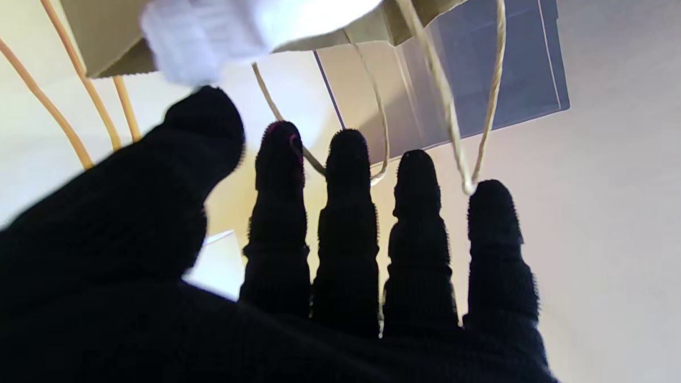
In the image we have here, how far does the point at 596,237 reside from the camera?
1.671 ft

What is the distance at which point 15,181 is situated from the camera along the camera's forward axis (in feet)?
1.375

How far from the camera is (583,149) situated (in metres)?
0.485

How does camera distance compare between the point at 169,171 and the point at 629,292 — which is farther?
the point at 629,292

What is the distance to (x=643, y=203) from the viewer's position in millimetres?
500

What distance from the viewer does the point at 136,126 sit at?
0.443 m

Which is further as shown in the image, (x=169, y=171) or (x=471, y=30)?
(x=471, y=30)

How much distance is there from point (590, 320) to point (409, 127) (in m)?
0.477

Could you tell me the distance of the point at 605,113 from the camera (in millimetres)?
477

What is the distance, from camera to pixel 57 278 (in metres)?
0.049

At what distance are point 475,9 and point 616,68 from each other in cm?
24.0

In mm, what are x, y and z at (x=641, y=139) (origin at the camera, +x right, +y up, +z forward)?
(477, 83, 484)

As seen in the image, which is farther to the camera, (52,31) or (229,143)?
(52,31)

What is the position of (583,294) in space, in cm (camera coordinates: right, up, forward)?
(41.8, -17.7, 53.2)

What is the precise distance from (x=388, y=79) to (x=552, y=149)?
0.938 feet

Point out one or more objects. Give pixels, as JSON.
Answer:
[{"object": "white sock", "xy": [245, 20]}]

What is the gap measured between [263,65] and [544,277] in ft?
1.840

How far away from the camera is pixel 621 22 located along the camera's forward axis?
45.3cm
